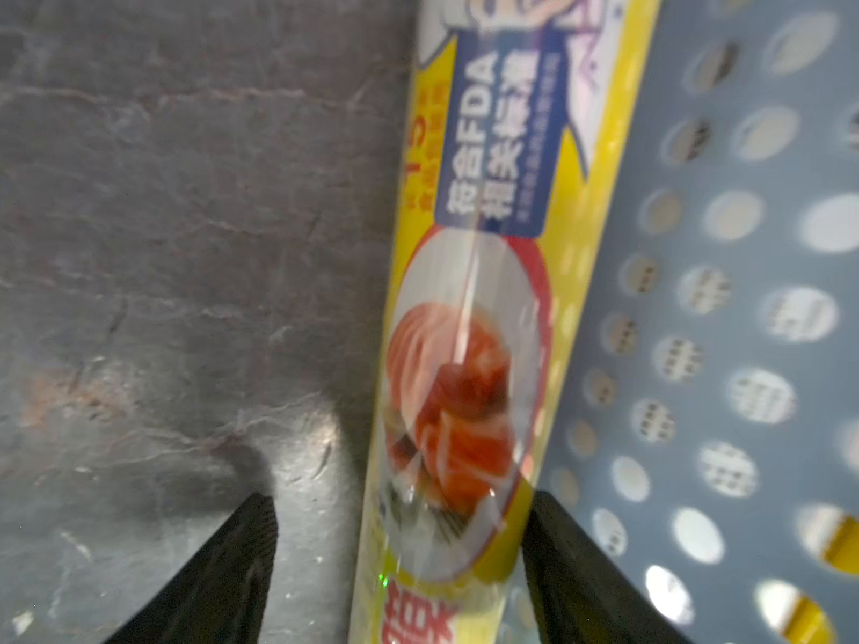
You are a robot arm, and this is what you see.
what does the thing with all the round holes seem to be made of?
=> plastic, by the look of it
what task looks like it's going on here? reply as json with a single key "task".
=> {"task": "gripping or moving a long printed package"}
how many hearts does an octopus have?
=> three
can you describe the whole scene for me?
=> a long yellow package with chinese text and a food picture lies between two dark gripper fingers, on a dark grey surface with marble-like veins. to the right is a grey-blue container wall full of round holes, with something yellow showing through near the bottom. the picture is a bit blurry.
Which way is the basket located at (708, 335), left or right of the gripper jaws?
=> Right
